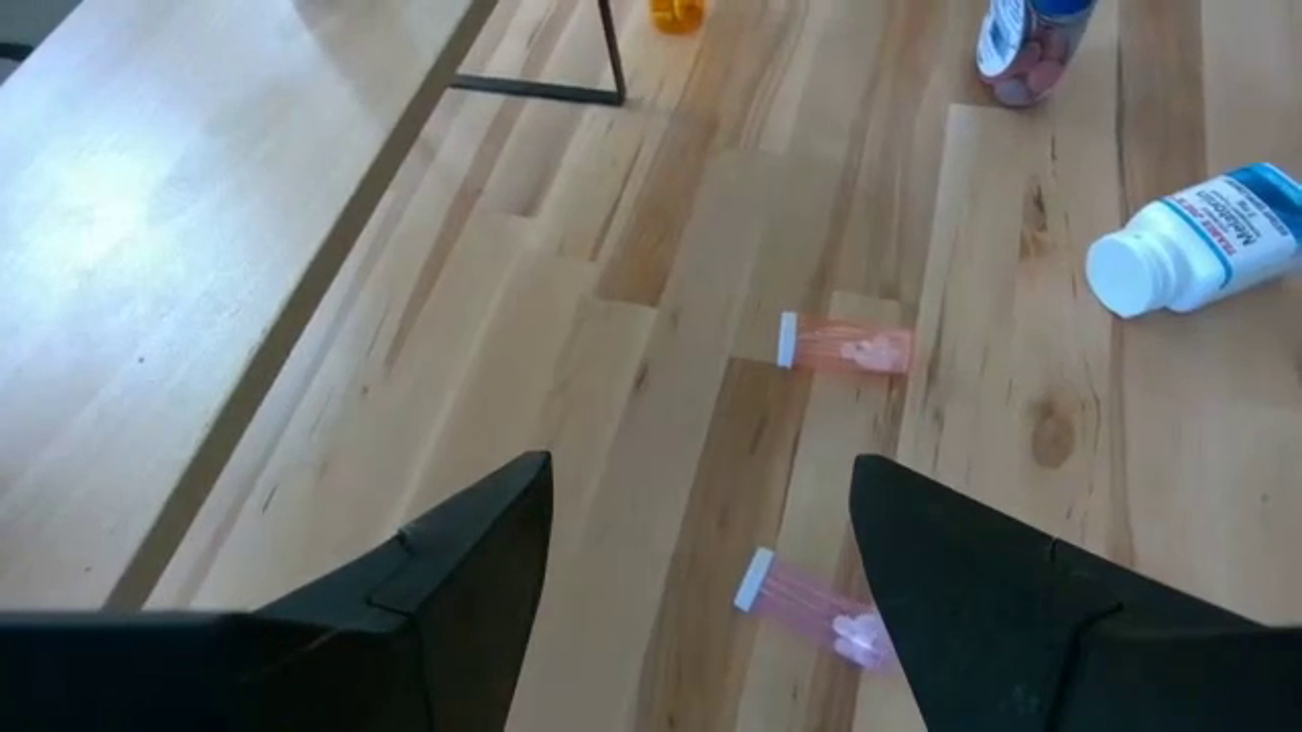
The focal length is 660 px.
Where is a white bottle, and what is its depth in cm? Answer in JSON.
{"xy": [1209, 242], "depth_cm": 28.9}
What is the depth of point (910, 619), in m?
0.088
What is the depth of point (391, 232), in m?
0.411
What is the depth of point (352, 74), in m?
0.251
